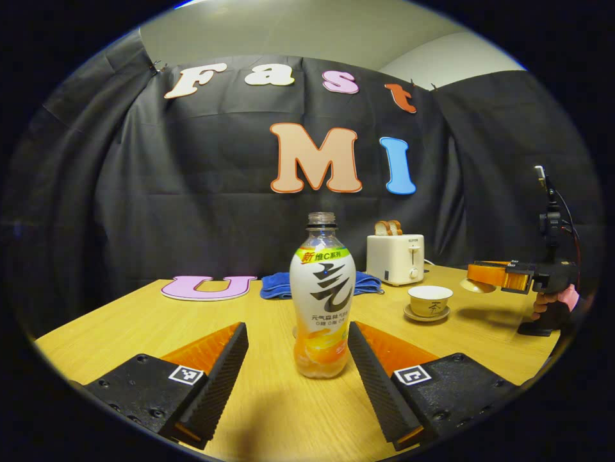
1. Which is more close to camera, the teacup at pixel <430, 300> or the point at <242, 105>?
teacup at pixel <430, 300>
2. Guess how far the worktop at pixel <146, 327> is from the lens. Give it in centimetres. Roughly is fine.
26
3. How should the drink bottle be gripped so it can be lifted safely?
Around its body, gently, keeping it upright.
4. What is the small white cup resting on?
The small white cup is resting on a saucer.
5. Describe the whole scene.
A robot gripper with two black and orange fingers faces a light wooden table holding a drink and several household items. Behind the table hangs a dark cloth backdrop decorated with large colourful letters. Another gripper-like device can be seen at the right side.
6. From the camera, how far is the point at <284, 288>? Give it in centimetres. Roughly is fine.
55
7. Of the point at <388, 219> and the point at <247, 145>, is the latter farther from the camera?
No
